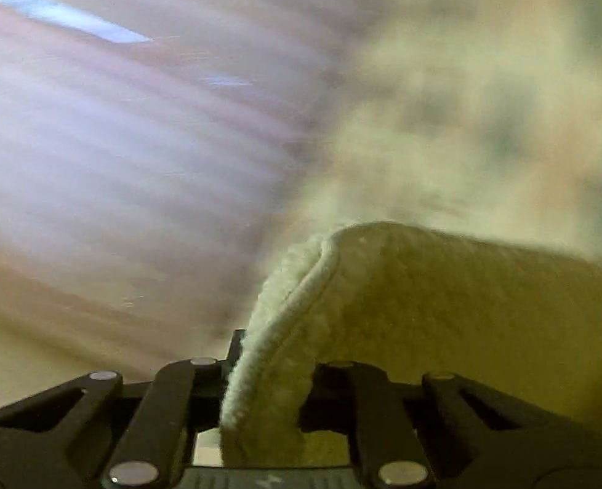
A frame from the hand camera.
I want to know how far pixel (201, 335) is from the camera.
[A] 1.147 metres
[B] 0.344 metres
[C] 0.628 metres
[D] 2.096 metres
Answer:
[D] 2.096 metres
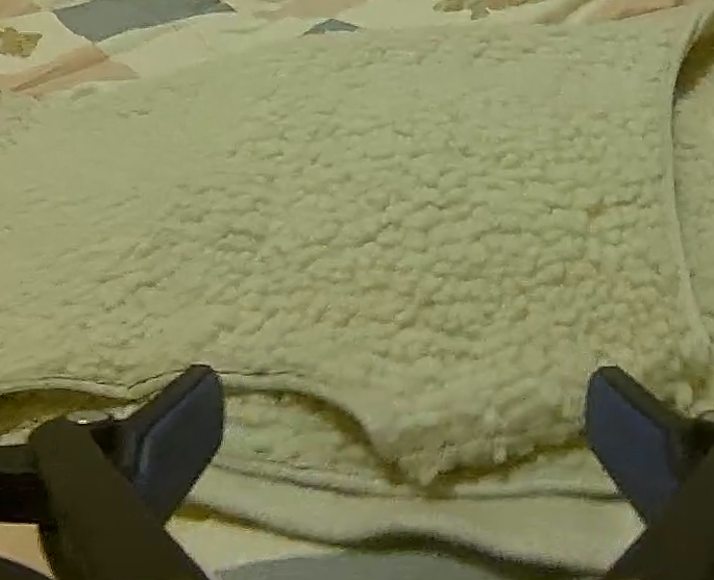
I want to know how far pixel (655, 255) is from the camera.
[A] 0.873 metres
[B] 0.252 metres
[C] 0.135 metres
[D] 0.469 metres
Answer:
[B] 0.252 metres
